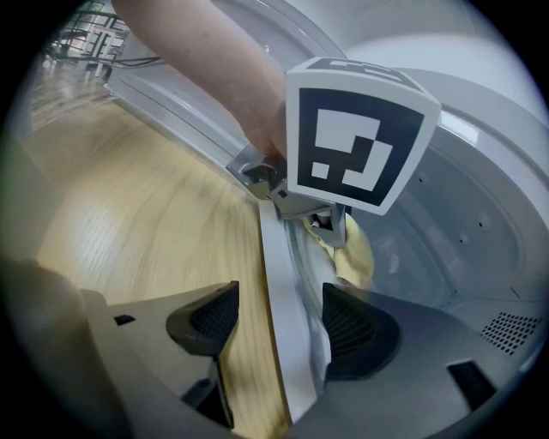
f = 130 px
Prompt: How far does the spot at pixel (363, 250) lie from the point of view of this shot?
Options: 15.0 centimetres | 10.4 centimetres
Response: 15.0 centimetres

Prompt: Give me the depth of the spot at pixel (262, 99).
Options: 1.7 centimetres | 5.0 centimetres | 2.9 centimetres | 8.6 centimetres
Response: 8.6 centimetres

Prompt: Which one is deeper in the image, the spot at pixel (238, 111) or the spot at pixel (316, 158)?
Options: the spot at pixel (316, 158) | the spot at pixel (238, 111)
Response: the spot at pixel (238, 111)

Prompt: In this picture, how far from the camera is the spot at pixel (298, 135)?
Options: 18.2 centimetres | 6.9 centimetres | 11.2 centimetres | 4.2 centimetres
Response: 6.9 centimetres

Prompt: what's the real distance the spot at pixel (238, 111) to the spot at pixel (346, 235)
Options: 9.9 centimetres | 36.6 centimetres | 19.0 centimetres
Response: 19.0 centimetres

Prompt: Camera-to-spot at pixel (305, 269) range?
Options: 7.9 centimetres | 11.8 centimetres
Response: 11.8 centimetres

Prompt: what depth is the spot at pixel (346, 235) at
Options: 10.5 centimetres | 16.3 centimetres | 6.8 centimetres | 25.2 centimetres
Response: 16.3 centimetres

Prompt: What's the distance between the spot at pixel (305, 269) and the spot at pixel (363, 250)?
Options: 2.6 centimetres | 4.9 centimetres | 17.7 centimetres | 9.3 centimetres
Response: 9.3 centimetres

